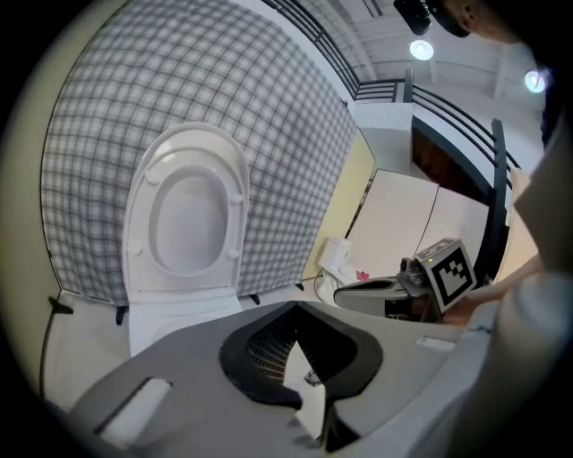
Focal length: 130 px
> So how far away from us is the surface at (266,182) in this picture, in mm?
758mm
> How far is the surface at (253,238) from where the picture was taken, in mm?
839mm
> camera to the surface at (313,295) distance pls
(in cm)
126.9cm
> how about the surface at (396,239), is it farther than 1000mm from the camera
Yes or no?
Yes
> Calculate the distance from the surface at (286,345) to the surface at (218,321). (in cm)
5.5cm
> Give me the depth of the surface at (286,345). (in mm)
84mm
